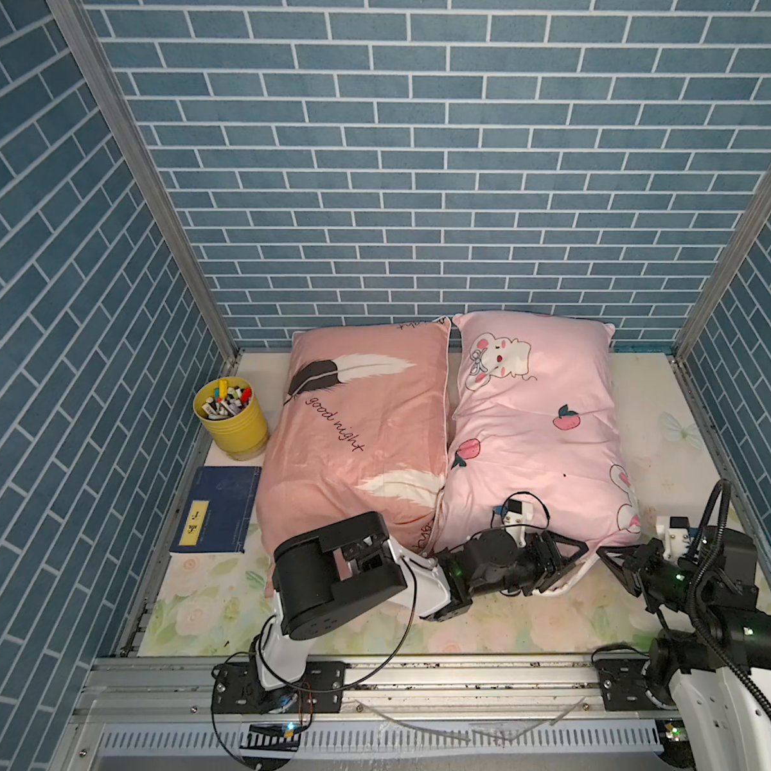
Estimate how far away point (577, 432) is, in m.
0.93
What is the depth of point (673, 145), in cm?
87.8
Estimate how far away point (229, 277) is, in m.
1.10
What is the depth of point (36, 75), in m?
0.67
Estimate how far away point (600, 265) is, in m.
1.08
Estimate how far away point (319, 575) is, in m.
0.49
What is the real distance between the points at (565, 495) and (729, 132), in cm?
72.2
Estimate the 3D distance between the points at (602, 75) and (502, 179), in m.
0.23
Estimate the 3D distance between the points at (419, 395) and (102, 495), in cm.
59.7
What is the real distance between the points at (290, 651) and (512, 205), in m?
0.87
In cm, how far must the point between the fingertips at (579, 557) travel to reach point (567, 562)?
7.3
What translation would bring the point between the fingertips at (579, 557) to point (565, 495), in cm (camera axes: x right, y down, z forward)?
-1.1, -9.3, 5.1
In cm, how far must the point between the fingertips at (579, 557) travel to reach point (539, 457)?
18.6
